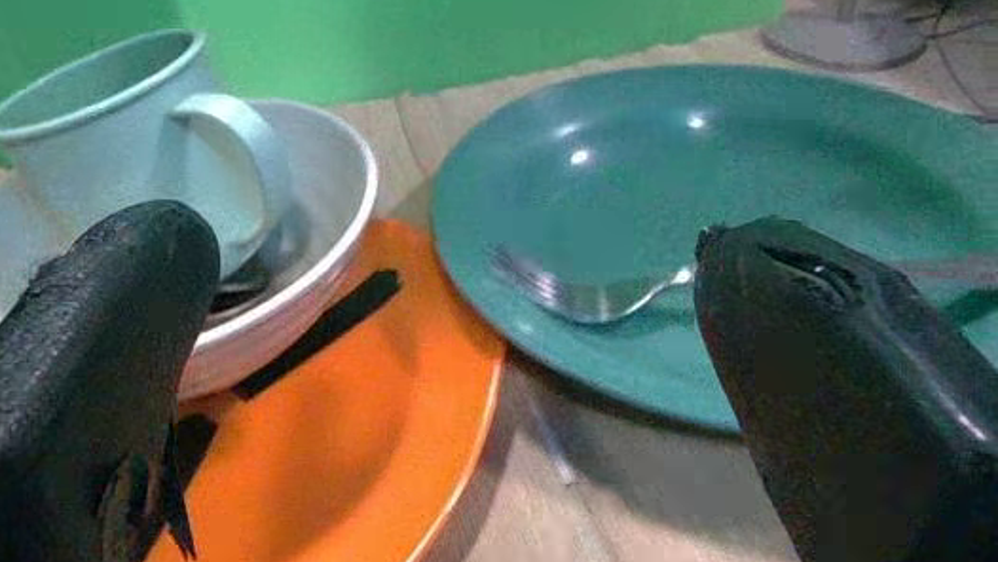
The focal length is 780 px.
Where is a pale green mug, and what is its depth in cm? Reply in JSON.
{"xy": [131, 124], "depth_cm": 23.7}
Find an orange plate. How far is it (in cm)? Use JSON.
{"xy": [329, 479], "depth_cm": 24.6}
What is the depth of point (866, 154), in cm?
32.8
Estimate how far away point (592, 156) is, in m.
0.365
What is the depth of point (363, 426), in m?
0.260
